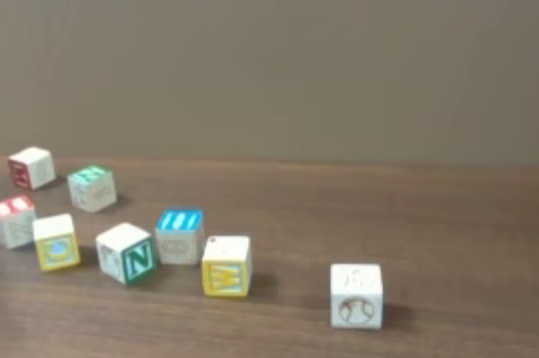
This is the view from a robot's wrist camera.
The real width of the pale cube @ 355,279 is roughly 0.030 m.
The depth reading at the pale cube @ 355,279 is 0.398 m.
